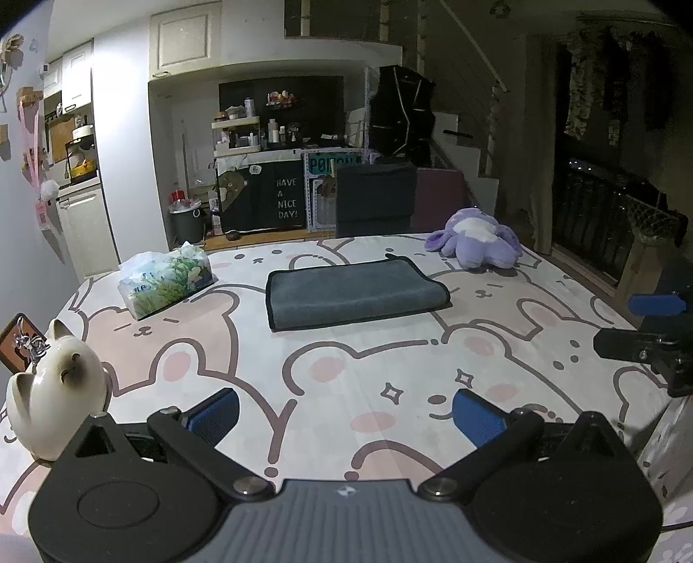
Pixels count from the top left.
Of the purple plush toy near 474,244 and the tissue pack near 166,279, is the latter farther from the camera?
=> No
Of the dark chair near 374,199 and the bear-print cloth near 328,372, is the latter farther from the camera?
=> No
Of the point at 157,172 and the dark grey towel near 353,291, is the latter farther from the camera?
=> No
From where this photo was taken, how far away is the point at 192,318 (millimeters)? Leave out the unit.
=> 506
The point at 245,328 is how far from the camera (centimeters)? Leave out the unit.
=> 48.7
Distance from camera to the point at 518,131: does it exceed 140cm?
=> Yes
